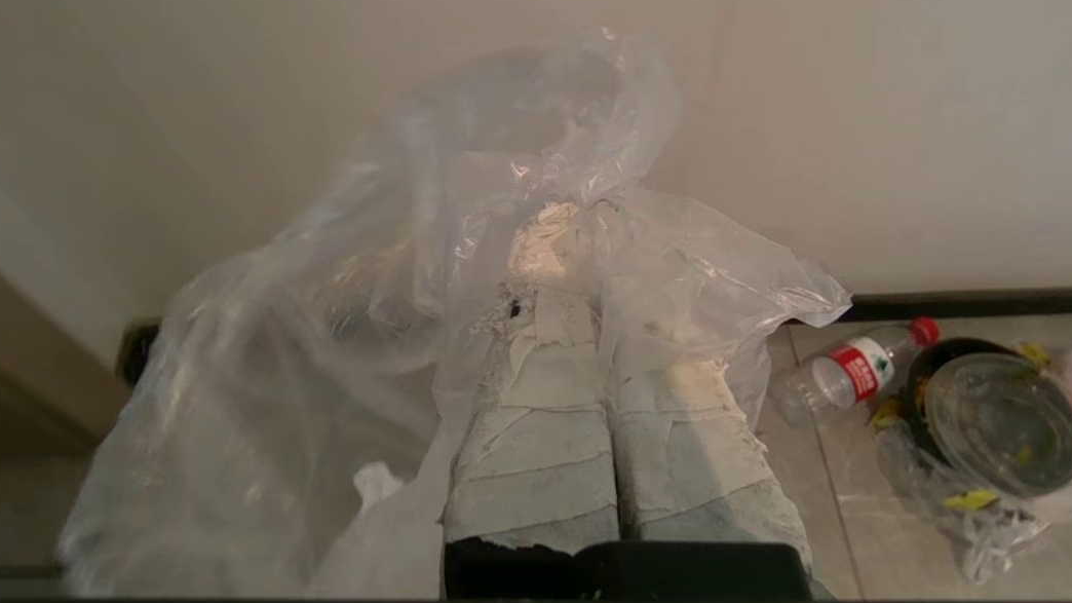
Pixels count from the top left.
What's the grasp width for the plastic bottle near column 843, row 375? Use a full sentence.
Measured across, the plastic bottle near column 843, row 375 comes to 6.4 centimeters.
Figure out the length of the plastic bottle near column 843, row 375. Use a full sentence.
The actual length of the plastic bottle near column 843, row 375 is close to 21.1 centimeters.
I'd like the distance from the camera to the plastic bottle near column 843, row 375. Use a full sentence.
The depth of the plastic bottle near column 843, row 375 is 72.8 centimeters.
